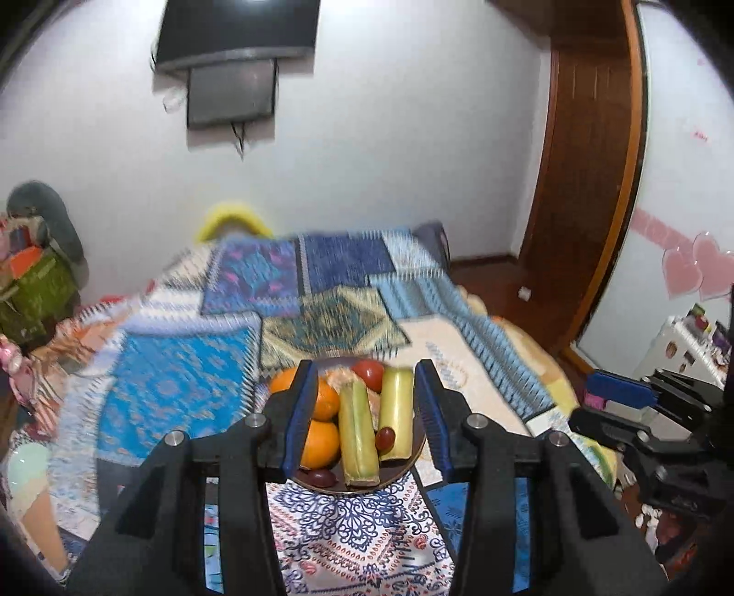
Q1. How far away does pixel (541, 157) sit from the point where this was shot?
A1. 163.9 centimeters

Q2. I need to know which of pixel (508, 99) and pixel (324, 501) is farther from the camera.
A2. Pixel (508, 99)

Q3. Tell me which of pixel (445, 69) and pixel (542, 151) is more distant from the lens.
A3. Pixel (542, 151)

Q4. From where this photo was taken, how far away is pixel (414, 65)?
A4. 109.7 centimeters

